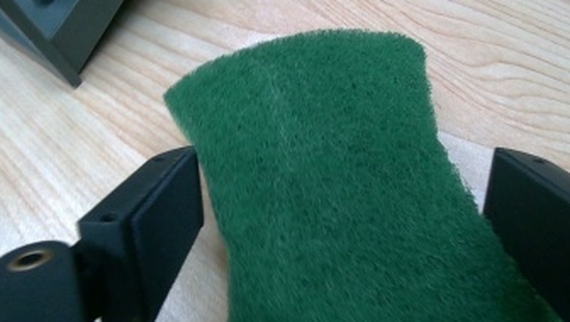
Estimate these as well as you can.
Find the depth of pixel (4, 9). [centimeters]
11 centimeters
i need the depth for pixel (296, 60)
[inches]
4 inches
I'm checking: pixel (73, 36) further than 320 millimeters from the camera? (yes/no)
no
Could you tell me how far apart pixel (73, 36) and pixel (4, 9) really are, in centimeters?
2 centimeters
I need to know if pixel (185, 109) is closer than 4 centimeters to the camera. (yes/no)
no
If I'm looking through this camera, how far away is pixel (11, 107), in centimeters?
14 centimeters
